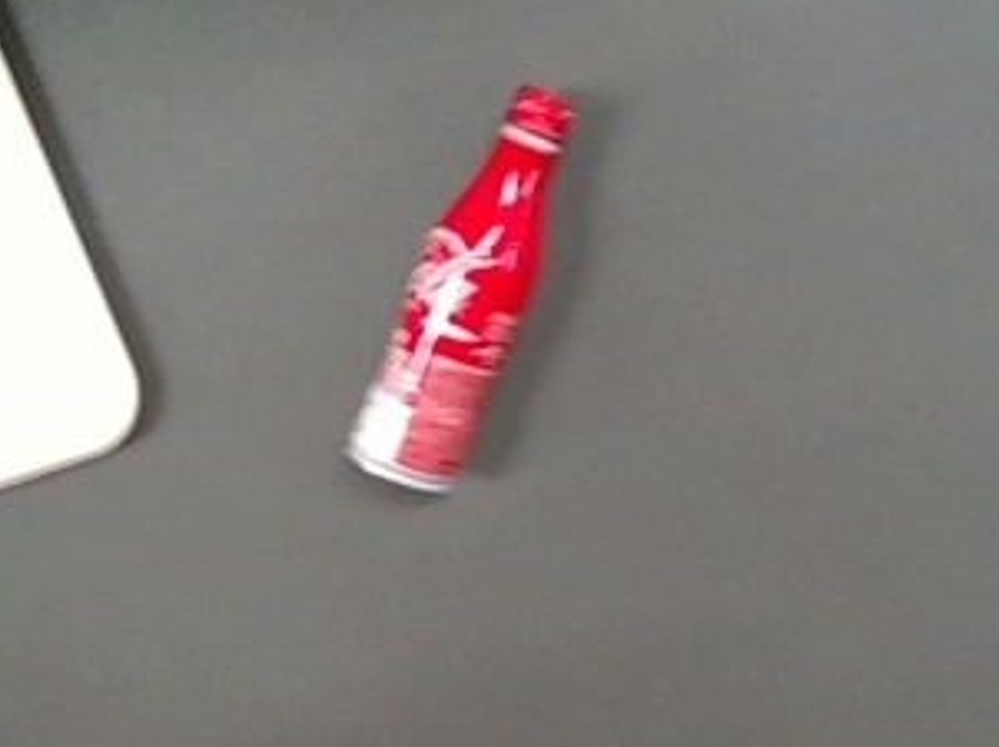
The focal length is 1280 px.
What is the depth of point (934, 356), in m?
0.614
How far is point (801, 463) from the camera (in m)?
0.632
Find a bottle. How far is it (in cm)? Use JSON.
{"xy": [469, 290], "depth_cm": 57.1}
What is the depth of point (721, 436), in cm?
63.1
